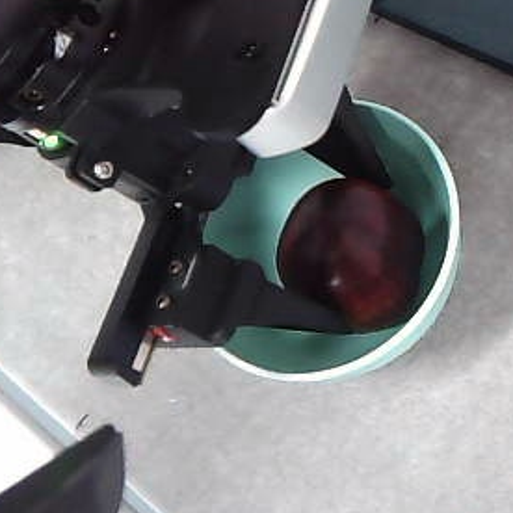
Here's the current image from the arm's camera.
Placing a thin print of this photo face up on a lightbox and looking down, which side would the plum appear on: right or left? right
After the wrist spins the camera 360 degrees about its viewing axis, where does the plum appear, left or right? right
